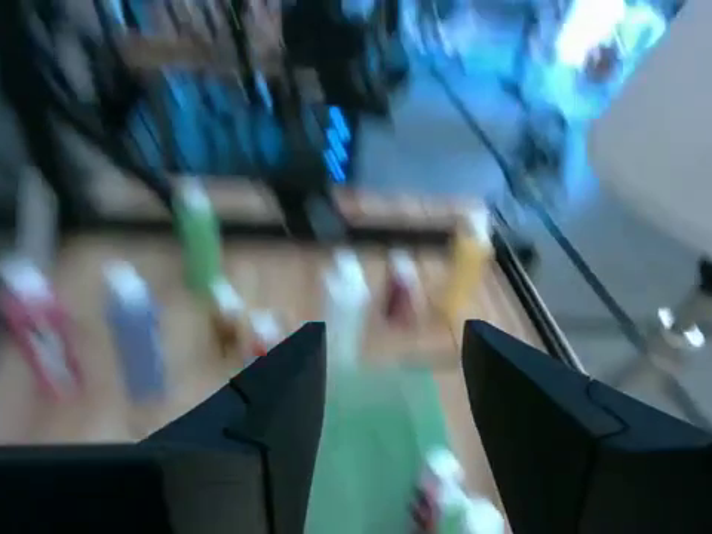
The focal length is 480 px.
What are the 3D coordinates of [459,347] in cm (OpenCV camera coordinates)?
(14.8, 11.5, 68.7)

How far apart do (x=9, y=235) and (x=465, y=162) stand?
288.6cm

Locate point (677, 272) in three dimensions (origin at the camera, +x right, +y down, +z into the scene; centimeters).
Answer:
(174.5, 2.7, 257.0)

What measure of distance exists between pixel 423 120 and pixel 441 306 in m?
3.25

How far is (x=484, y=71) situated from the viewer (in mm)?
4247

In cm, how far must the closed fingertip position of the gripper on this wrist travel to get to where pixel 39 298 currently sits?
47.6

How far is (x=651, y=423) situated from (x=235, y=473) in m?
0.05

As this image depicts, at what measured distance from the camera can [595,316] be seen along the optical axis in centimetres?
217.1

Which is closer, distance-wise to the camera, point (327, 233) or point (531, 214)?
point (327, 233)

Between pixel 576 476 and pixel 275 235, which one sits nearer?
pixel 576 476

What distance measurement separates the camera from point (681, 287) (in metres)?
2.47

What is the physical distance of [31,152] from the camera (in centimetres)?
66.5

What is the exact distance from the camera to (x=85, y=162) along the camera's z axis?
0.70 meters

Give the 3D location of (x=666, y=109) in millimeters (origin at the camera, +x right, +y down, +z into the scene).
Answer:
(182, -93, 276)

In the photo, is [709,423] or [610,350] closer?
[709,423]

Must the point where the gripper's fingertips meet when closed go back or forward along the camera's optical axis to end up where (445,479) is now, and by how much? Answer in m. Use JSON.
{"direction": "forward", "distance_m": 0.306}

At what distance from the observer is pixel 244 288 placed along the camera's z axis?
0.72 meters

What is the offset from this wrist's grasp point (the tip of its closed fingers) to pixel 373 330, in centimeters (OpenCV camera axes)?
(1.3, 7.3, 58.4)

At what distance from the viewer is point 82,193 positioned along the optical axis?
837 mm

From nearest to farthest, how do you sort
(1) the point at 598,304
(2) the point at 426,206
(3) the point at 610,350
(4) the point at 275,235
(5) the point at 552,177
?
(4) the point at 275,235 → (2) the point at 426,206 → (3) the point at 610,350 → (1) the point at 598,304 → (5) the point at 552,177

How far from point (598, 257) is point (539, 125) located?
0.80 m

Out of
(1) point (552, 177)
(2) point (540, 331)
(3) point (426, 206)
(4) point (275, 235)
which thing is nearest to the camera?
(2) point (540, 331)

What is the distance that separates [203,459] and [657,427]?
0.180ft

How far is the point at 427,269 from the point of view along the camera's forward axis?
2.706 feet

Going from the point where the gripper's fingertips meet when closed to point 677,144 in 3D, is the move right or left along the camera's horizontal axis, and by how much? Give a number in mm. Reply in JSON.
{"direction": "right", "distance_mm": 170}

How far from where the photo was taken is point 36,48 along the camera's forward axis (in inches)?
23.90

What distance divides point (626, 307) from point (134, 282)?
2337 millimetres
